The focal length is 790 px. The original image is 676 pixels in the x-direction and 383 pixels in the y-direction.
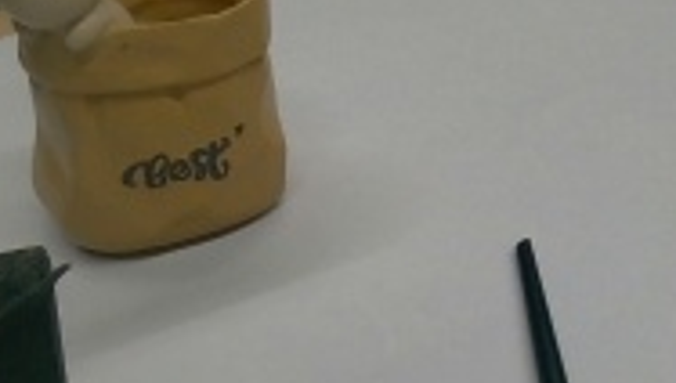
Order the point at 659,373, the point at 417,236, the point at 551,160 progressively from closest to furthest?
the point at 659,373, the point at 417,236, the point at 551,160

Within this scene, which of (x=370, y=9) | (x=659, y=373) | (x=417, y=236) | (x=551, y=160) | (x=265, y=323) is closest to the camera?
(x=659, y=373)

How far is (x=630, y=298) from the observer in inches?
9.16

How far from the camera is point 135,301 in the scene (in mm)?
242

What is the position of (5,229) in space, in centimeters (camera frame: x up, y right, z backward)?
(-1.3, -11.5, -27.6)

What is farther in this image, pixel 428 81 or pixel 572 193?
pixel 428 81

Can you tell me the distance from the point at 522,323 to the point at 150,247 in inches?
4.76

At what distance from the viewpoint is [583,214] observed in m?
0.269

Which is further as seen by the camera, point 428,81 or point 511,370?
point 428,81

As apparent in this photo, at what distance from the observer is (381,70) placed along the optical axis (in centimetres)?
36.5

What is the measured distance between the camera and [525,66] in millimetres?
362

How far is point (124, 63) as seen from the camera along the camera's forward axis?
22.2cm

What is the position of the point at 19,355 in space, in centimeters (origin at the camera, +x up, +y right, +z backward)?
(-1.7, -3.2, -7.9)

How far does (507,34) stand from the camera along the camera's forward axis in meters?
0.392

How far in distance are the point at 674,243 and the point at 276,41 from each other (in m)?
0.221

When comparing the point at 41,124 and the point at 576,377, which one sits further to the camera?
the point at 41,124

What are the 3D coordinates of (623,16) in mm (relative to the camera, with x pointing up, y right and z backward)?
(90, 148, -405)

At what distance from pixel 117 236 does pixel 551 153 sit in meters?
0.163

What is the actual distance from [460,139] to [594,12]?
0.148 meters

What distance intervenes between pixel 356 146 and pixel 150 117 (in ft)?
0.329

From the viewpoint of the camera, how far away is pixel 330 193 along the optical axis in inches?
11.21

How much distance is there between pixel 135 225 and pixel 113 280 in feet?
0.062

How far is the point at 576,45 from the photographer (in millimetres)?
378
